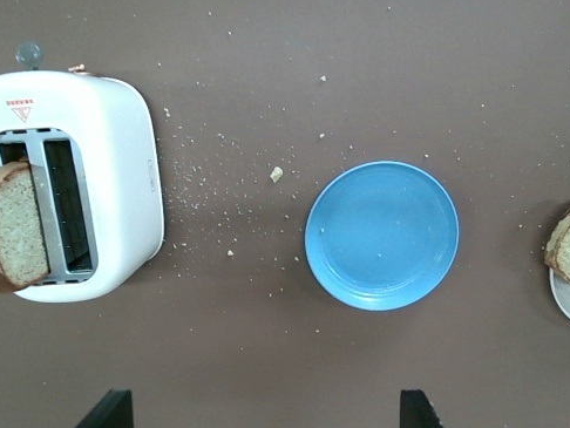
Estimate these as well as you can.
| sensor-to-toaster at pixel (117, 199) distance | 44.4 centimetres. |
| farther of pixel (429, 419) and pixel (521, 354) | Pixel (521, 354). |
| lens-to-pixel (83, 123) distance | 41.8 centimetres. |
